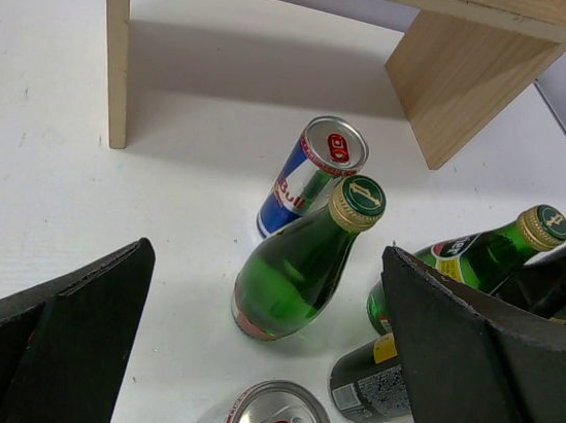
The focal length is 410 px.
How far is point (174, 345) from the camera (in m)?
0.313
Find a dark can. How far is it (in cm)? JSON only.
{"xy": [367, 383], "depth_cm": 28.3}
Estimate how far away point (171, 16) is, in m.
0.512
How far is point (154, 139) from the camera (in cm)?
40.7
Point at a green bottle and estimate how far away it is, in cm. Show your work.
Position in the image: (289, 277)
Edge pixels: (279, 232), (338, 281)
Size in pixels = sqrt((338 - 279)^2 + (281 - 232)^2) = 77 px
Physical size: about 4.9 cm
Distance = focal length * physical size / size in pixels = 410 * 4.9 / 77 = 26.1 cm
